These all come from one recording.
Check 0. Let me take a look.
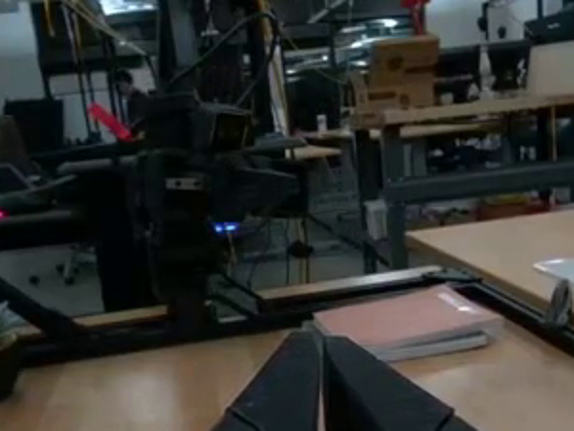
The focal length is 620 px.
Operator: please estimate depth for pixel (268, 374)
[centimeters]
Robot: Approximately 8.5 centimeters.
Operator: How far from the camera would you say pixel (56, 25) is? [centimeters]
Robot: Approximately 488.4 centimeters.
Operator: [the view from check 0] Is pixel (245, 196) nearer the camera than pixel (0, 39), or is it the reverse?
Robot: Pixel (245, 196).
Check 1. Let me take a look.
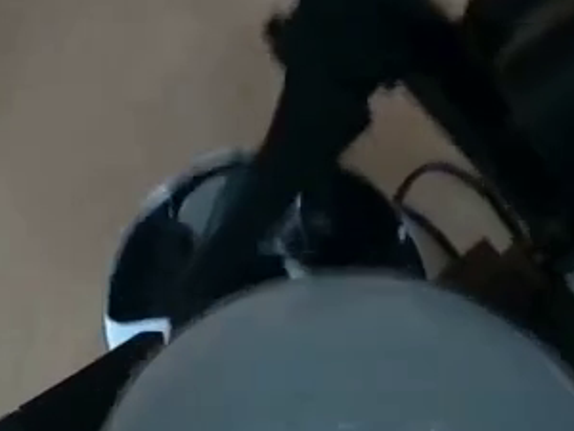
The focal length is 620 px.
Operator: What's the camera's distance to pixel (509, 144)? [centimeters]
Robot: Approximately 12.8 centimeters.
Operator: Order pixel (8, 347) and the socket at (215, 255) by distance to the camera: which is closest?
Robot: The socket at (215, 255).
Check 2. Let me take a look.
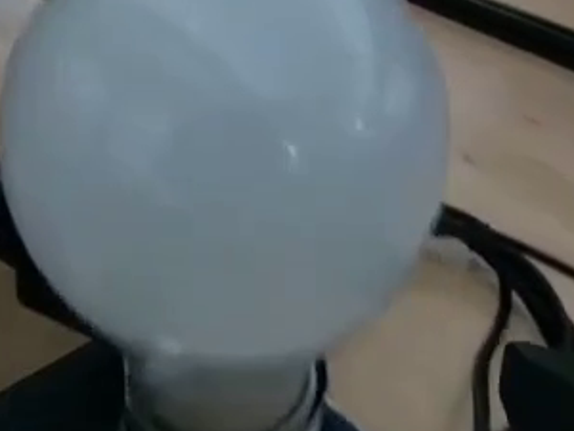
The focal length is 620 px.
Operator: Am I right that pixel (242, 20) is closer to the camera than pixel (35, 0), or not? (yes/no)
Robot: Yes.
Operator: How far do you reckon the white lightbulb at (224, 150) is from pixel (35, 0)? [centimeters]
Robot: Approximately 44.3 centimeters.
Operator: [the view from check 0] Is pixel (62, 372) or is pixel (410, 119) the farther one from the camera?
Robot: Pixel (410, 119).
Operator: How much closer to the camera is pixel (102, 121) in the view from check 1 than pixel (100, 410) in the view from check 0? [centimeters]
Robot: 32.8 centimeters.
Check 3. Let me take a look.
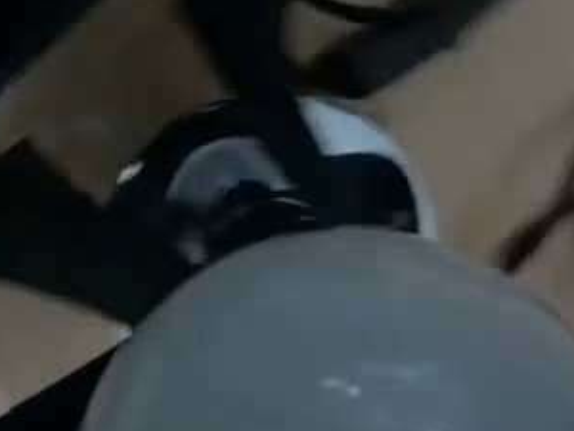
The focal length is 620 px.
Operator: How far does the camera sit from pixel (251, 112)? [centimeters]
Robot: Approximately 12.1 centimeters.
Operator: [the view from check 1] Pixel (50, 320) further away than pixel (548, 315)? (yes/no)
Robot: Yes.
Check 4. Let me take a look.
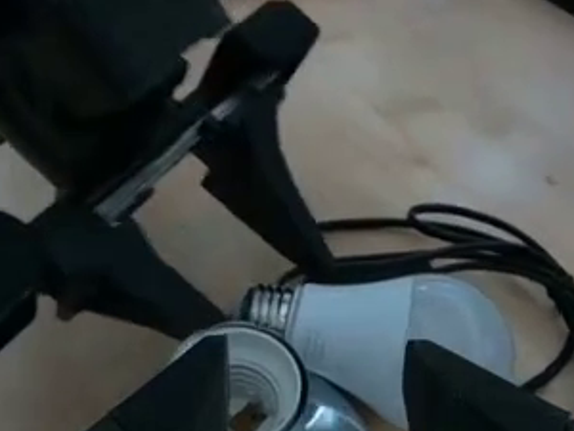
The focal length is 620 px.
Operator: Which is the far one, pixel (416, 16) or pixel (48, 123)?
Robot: Pixel (416, 16).
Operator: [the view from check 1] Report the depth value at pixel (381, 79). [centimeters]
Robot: Approximately 12.0 centimeters.
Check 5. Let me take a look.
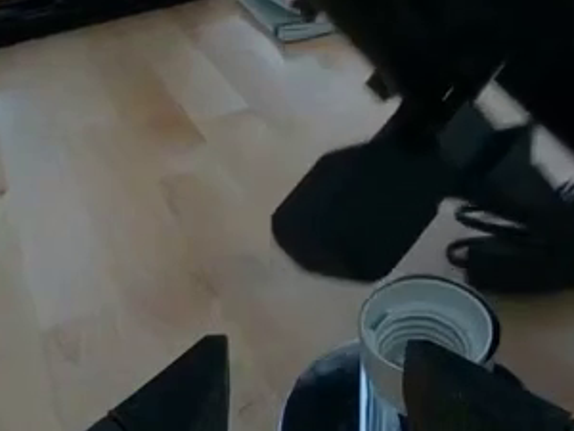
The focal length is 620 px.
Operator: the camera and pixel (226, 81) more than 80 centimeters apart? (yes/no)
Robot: No.
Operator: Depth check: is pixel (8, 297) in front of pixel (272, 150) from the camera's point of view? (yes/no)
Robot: Yes.
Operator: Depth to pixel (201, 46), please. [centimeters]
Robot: Approximately 53.0 centimeters.
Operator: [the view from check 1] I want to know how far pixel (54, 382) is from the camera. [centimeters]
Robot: Approximately 25.8 centimeters.
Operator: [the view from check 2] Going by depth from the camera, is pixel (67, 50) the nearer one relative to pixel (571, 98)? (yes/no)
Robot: Yes.
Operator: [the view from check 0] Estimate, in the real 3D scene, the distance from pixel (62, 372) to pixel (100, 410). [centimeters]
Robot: Approximately 13.1 centimeters.
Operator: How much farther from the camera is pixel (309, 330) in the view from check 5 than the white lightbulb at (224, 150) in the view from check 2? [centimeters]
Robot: 21.5 centimeters.
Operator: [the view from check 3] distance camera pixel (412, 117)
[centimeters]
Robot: Approximately 19.5 centimeters.
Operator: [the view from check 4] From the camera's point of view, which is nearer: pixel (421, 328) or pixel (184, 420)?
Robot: Pixel (184, 420).
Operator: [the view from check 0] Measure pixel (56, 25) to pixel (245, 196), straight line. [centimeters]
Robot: Approximately 486.6 centimeters.
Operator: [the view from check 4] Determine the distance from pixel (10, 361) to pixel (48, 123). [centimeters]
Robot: Approximately 11.6 centimeters.
